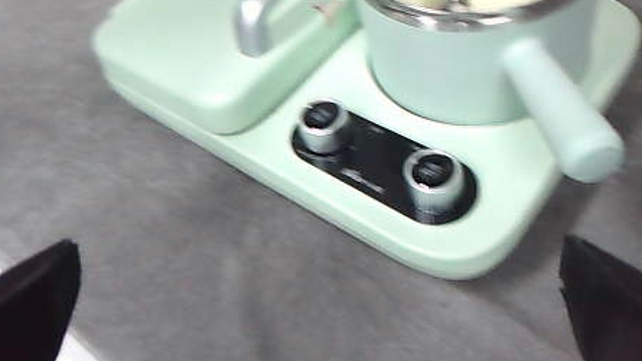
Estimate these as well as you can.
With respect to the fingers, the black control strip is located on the right.
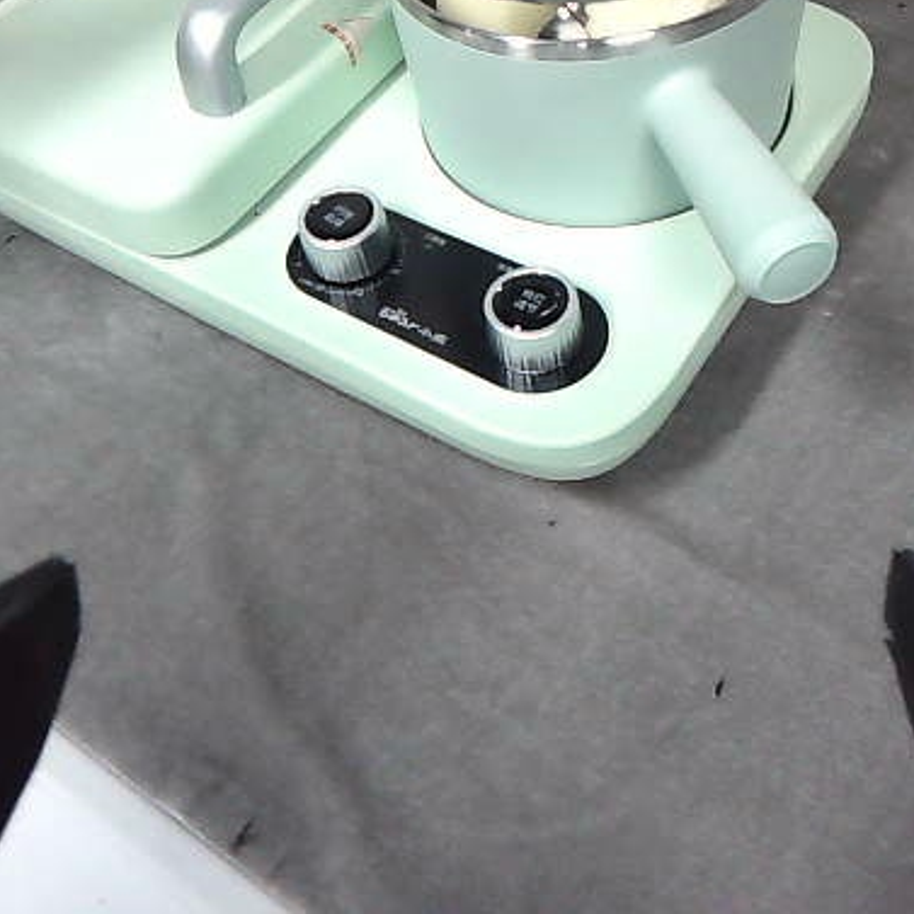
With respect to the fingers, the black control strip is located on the left.
